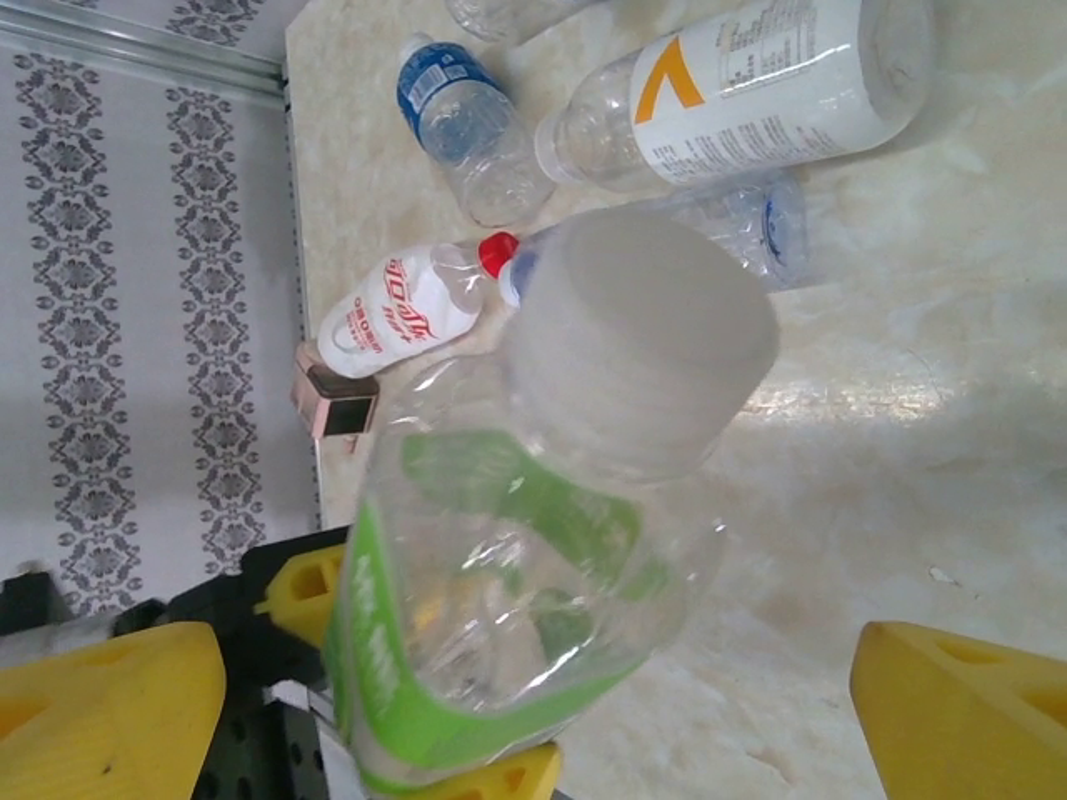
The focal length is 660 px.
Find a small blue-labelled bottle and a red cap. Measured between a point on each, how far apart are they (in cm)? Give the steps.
Small blue-labelled bottle: at (459, 117), depth ≈ 41.4 cm
Red cap: at (497, 252), depth ≈ 43.2 cm
Gap across the image ≈ 8.5 cm
Depth gap = 43.2 - 41.4 = 1.8 cm
Distance = √(gap across the image² + depth gap²) = √(8.5² + 1.8²) = 8.7 cm
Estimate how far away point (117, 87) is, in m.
0.69
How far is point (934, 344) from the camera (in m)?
0.26
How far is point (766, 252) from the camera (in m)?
0.28
